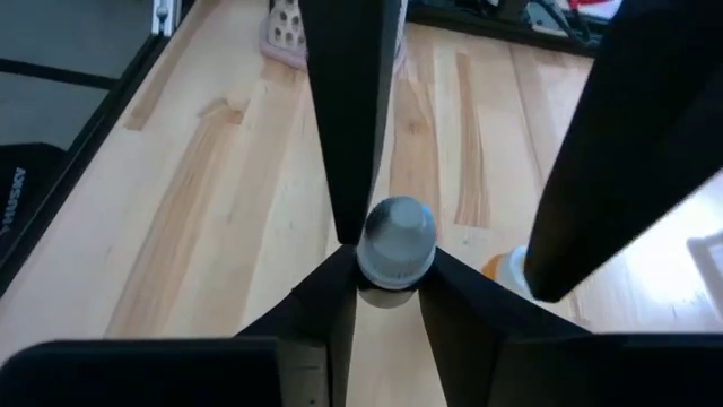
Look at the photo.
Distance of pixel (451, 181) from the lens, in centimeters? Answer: Roughly 32.1 cm.
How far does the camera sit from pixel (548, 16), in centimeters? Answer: Roughly 46.0 cm.
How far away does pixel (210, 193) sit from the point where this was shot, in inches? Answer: Roughly 10.9 in.
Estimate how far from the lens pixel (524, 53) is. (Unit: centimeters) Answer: Roughly 45.2 cm.
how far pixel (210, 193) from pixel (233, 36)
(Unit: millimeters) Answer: Roughly 199 mm.
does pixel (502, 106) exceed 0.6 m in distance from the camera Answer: No.
